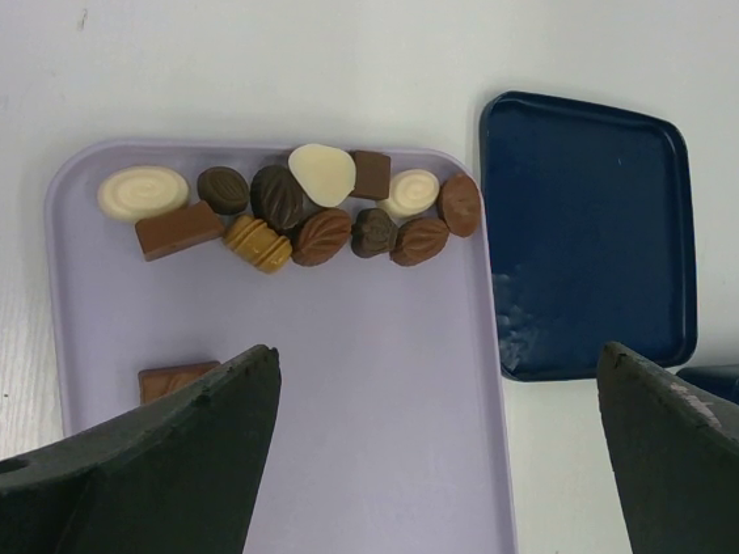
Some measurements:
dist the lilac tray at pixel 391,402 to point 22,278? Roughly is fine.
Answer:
7 inches
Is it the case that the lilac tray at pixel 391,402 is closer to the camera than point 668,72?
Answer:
yes
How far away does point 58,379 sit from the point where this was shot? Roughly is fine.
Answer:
10 inches
